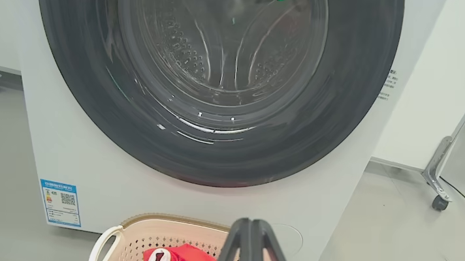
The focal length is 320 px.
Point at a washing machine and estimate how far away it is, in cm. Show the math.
Pixel: (209, 49)
Opposite edges: (26, 105), (390, 105)
Size in pixels = 390 - 26 = 364 px
Actual size ≈ 56.2 cm
Distance = focal length × actual size / size in pixels = 320 × 56.2 / 364 = 49.4 cm
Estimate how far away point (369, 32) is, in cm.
41.2
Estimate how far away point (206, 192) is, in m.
0.576
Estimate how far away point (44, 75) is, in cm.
47.0
